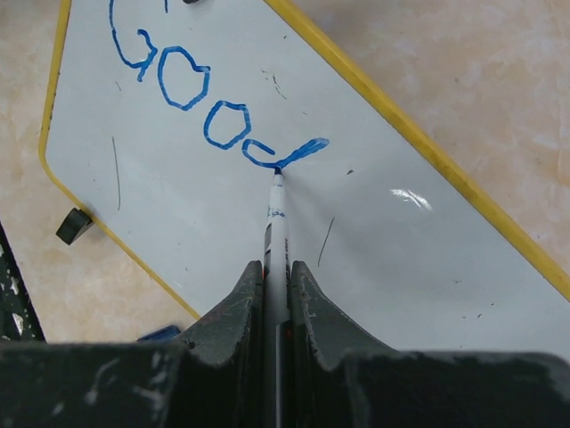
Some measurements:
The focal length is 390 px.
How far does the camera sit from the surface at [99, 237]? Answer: 31.1 centimeters.
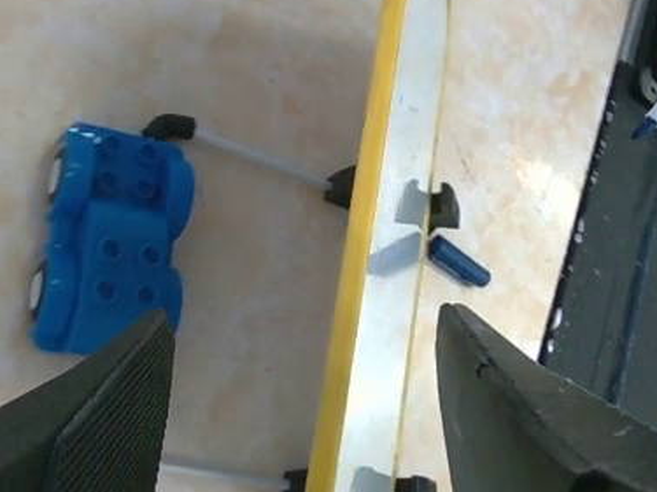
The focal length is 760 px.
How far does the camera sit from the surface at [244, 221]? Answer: 36.6 centimeters.
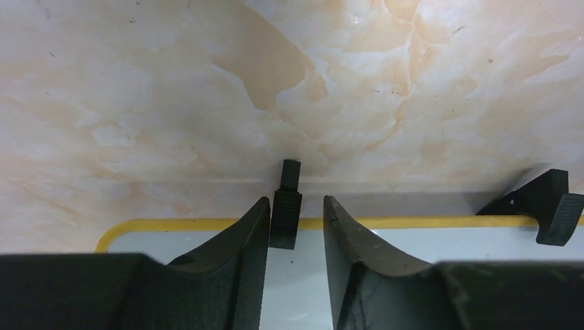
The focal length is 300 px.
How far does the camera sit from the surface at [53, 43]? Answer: 9.6 centimeters.
